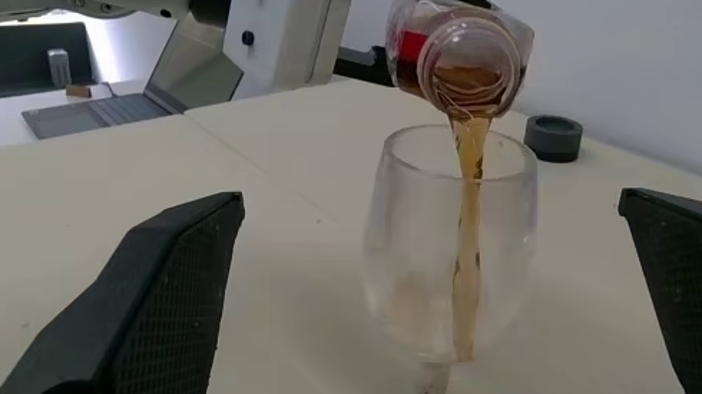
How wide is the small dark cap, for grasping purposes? I'd put it at 0.064 metres.
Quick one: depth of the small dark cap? Roughly 0.655 metres from the viewpoint.
